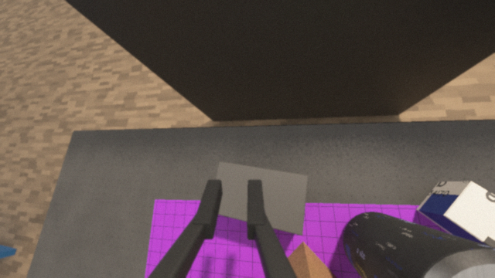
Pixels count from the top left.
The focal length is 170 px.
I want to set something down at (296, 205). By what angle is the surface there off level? 0 deg.
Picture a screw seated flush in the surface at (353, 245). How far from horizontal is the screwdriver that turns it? 0 deg.
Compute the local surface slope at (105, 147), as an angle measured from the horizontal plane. 0 deg.
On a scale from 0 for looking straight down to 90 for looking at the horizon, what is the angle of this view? 20 deg.
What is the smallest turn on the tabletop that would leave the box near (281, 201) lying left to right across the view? 10 deg.
